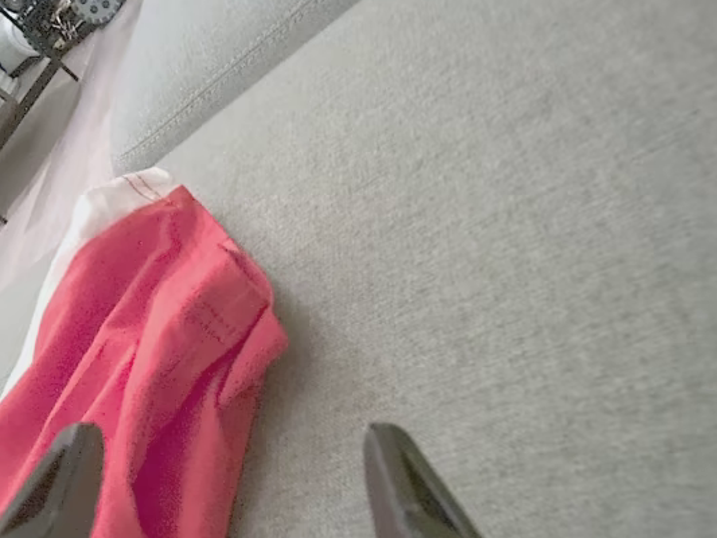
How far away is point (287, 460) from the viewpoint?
0.595 ft

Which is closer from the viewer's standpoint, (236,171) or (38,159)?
(236,171)

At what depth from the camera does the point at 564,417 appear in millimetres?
146

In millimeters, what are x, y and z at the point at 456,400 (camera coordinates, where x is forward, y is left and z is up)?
(162, -23, -31)

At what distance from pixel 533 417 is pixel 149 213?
17.0 centimetres

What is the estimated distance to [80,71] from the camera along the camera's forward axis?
2469mm

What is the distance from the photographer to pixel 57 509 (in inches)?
3.06

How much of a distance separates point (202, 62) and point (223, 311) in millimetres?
427

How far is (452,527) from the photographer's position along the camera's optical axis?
0.085 m

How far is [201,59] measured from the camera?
56.1 centimetres

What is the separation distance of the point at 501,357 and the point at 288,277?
3.50 inches

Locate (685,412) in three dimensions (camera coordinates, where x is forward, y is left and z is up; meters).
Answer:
(0.134, -0.060, -0.027)

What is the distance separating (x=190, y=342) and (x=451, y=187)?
0.088 meters

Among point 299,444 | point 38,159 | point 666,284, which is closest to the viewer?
point 666,284

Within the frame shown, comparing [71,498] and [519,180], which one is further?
[519,180]

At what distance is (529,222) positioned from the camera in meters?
0.183

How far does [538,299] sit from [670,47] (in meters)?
0.074

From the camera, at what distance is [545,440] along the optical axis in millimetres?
145

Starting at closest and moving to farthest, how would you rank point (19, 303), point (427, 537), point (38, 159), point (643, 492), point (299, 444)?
1. point (427, 537)
2. point (643, 492)
3. point (299, 444)
4. point (19, 303)
5. point (38, 159)

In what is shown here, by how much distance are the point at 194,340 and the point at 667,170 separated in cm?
11.9

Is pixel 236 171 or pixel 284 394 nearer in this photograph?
pixel 284 394

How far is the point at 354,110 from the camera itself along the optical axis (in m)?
0.273

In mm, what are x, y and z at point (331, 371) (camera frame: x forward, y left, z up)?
(191, 7, -29)
